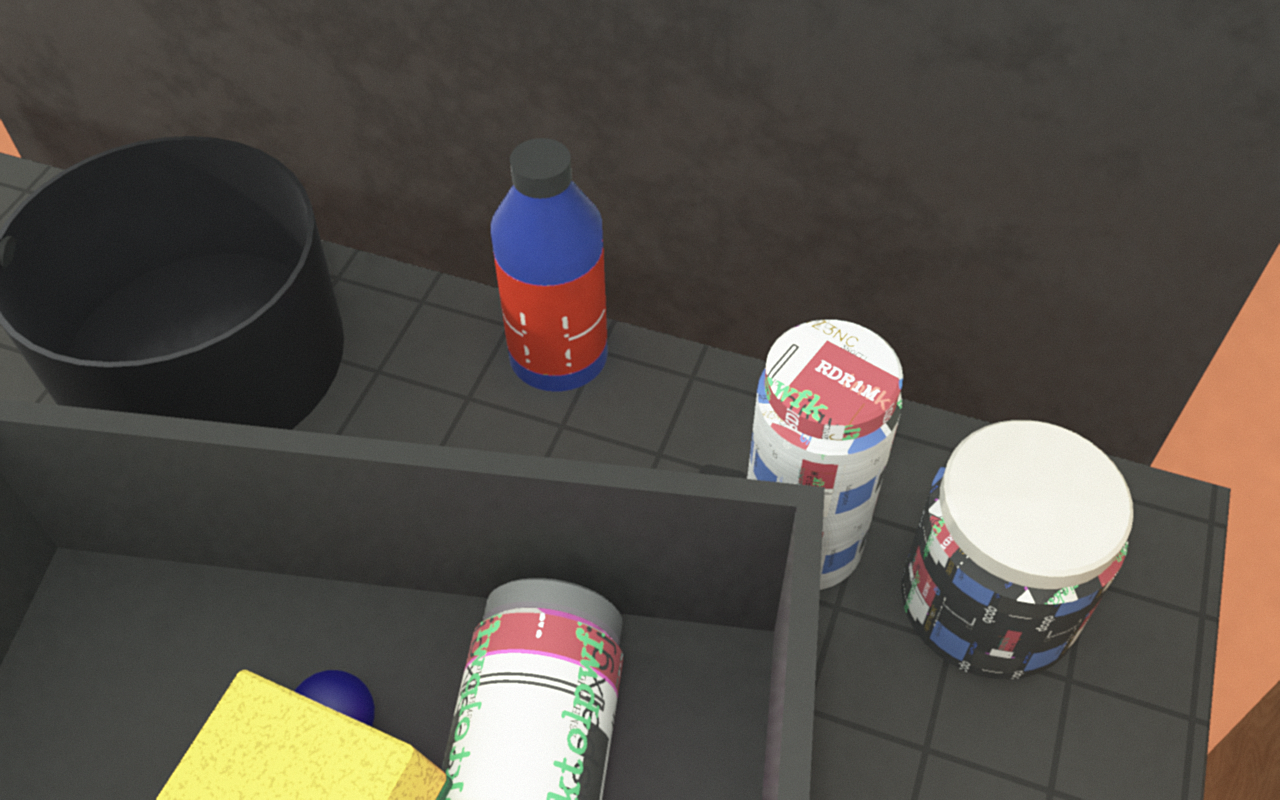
camera-to-spot at pixel (747, 633) distance: 24.1 inches
lens-to-bottle @ (550, 271) distance: 24.8 inches
the spot at pixel (453, 614) distance from viewpoint: 24.4 inches
measured depth of the jar @ (1015, 548): 20.7 inches
viewer distance to the spot at pixel (89, 689): 23.5 inches
depth of the spot at pixel (100, 735): 22.9 inches
the spot at pixel (235, 132) z distance from camera: 40.5 inches
farther object (the spot at pixel (235, 773) | the spot at pixel (149, 115)): the spot at pixel (149, 115)
